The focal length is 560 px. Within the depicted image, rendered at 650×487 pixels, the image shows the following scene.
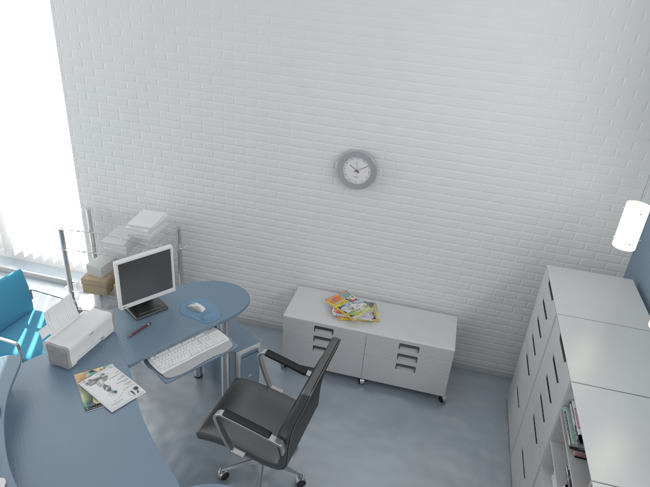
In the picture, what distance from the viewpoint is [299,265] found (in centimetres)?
440

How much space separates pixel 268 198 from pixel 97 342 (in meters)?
1.59

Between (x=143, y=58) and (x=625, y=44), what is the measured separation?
3071 millimetres

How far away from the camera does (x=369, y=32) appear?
3.50m

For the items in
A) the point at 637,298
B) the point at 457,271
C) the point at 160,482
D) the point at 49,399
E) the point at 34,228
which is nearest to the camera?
the point at 160,482

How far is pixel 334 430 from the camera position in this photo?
3771mm

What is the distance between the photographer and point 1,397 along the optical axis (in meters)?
2.63

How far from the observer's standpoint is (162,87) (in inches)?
158

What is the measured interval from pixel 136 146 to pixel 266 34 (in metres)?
1.37

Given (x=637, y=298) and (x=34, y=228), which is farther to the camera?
(x=34, y=228)

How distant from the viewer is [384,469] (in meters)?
3.52

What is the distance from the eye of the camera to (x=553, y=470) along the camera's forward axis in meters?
2.88

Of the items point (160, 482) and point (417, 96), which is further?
point (417, 96)

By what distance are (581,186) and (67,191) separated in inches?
157

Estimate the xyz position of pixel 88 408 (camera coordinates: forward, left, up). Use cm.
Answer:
(279, 117, -82)

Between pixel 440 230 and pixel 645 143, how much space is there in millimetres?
1361

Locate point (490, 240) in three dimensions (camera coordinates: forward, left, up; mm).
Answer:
(3924, -1153, 20)

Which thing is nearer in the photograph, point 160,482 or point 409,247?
point 160,482

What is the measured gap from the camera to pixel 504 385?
14.1 feet

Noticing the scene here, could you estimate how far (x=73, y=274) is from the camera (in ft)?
17.1

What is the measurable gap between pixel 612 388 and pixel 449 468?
1327 mm

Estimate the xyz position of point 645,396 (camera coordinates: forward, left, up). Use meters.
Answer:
(2.59, -1.47, -0.70)

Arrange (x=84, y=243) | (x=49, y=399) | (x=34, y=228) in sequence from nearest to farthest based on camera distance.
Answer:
1. (x=49, y=399)
2. (x=84, y=243)
3. (x=34, y=228)
